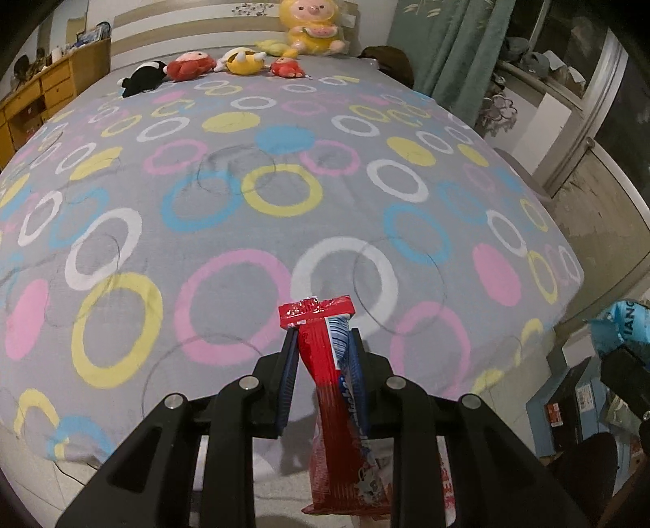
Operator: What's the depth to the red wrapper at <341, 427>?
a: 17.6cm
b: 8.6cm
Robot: b: 8.6cm
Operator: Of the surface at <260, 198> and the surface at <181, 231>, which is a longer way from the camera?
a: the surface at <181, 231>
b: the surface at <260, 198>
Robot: b: the surface at <260, 198>
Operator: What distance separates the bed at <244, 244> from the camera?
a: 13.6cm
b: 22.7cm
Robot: b: 22.7cm
